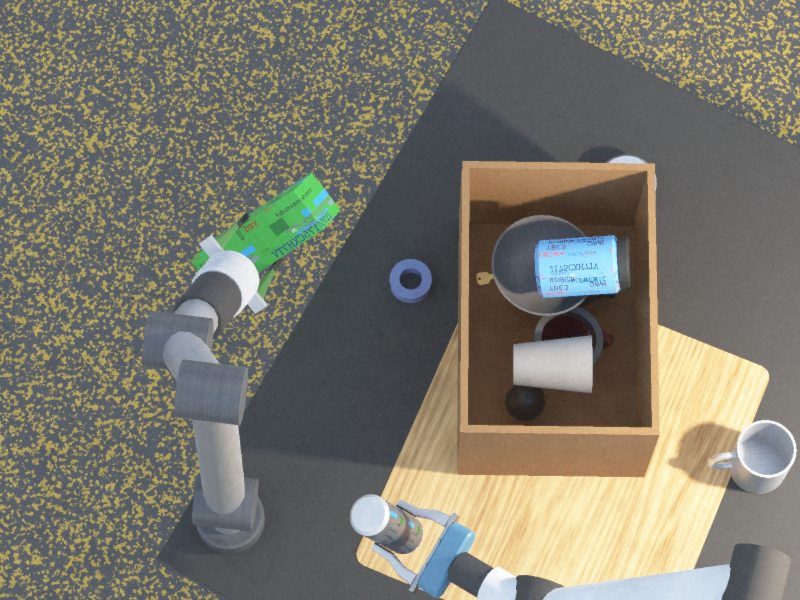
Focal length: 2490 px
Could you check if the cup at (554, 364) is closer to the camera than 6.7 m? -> Yes
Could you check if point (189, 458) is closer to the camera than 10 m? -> Yes
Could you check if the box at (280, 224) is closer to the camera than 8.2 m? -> Yes
